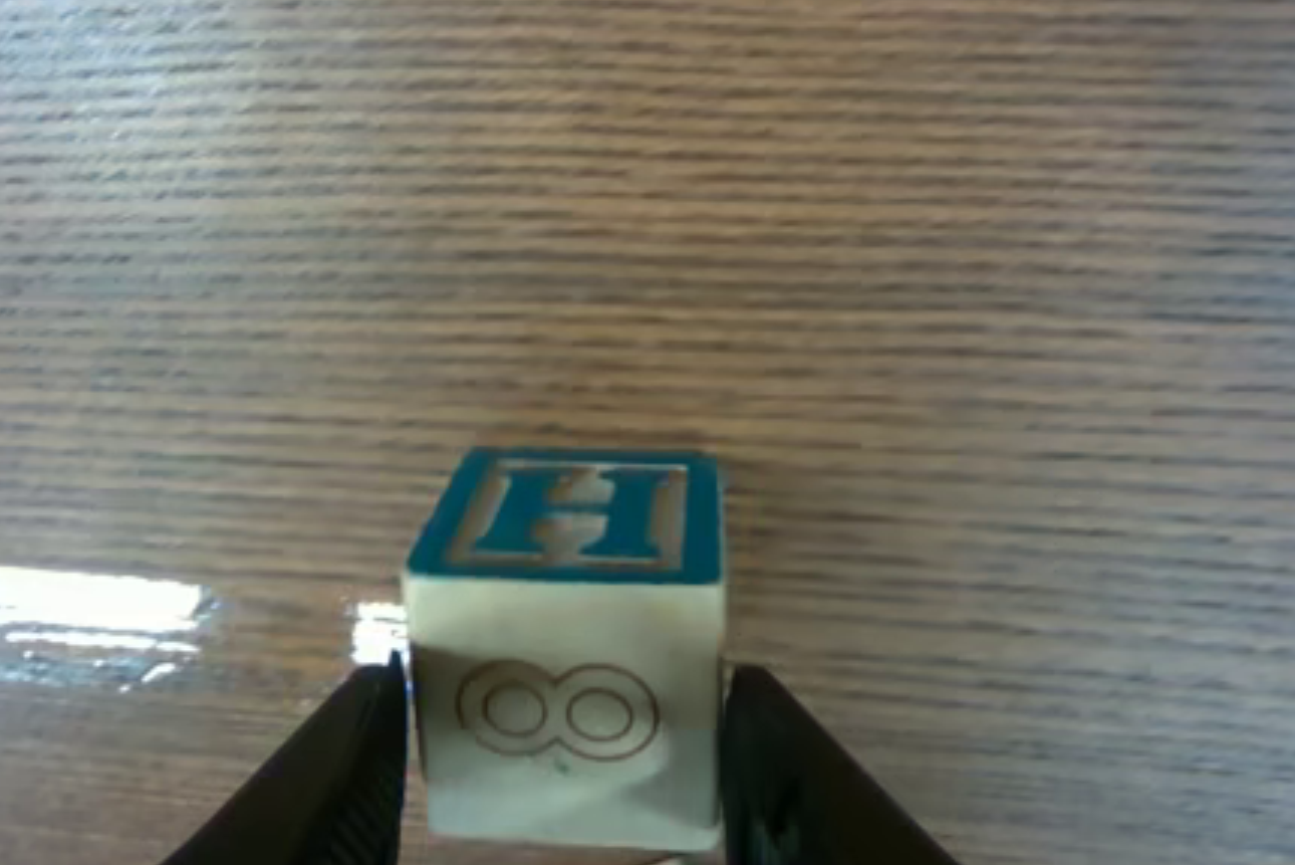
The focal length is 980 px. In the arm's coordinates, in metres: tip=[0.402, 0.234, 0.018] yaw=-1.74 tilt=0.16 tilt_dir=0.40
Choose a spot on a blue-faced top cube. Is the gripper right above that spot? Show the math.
Blue-faced top cube: at (555, 516)
Spot straight below the gripper: (560, 712)
Error right in the picture ≈ -0.002 m
Error up in the picture ≈ 0.016 m
Picture right, in the arm's axes = (cos(yaw), sin(yaw)) = (cos(-1.74), sin(-1.74)) = (-0.168, -0.986)
Picture up, in the arm's axes = (-sin(yaw), cos(yaw)) = (0.986, -0.168)
Move = error right * picture right + error up * picture up = -0.002 * (-0.168, -0.986) + 0.016 * (0.986, -0.168) = (0.016, -0.001) m
Goal = tip + move = (0.402, 0.234) + (0.016, -0.001) = (0.418, 0.233) m
Distance to move = sqrt(0.016^2 + (-0.001)^2) = 0.016 m
Lined up (within 0.02 m)? 0.016 < 0.02, so yes
